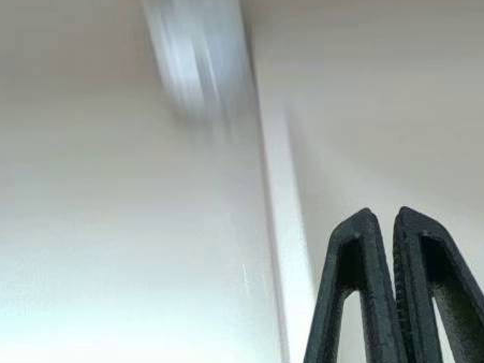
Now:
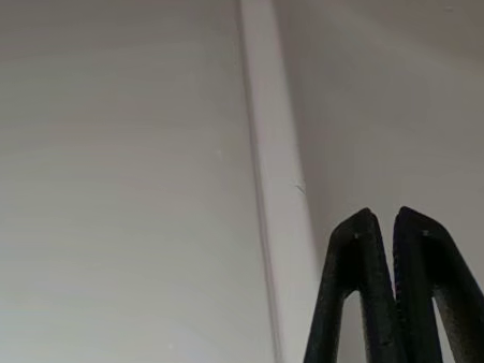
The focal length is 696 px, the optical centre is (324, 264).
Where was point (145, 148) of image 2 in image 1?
[180, 304]
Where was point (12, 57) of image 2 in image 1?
[61, 214]
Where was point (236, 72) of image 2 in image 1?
[261, 231]
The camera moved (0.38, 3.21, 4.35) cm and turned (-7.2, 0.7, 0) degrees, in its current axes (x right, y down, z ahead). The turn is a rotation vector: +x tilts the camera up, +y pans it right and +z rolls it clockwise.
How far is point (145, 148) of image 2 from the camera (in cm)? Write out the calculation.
Same point in image 1: (180, 304)
Lens distortion: small
With the camera's turn undone = (180, 304) rotated by (7.2, -0.7, 0) degrees = (171, 216)
Shift in y = 216 - 148 = 68 px
Pixels from centre = 216 - 264 = -48 px
Depth = (focal length · move down - pixels from centre · move ahead) / shift = (696 · 3.21 - (-48) · 4.35) / 68 = (2234.16 - (-208.8)) / 68 = 2442.96 / 68 = 35.9 cm
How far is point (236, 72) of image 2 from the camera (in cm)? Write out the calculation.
Same point in image 1: (261, 231)
Lens distortion: small
With the camera's turn undone = (261, 231) rotated by (7.2, -0.7, 0) degrees = (251, 142)
Shift in y = 142 - 72 = 70 px
Pixels from centre = 142 - 264 = -122 px
Depth = (focal length · move down - pixels from centre · move ahead) / shift = (696 · 3.21 - (-122) · 4.35) / 70 = (2234.16 - (-530.7)) / 70 = 2764.86 / 70 = 39.5 cm
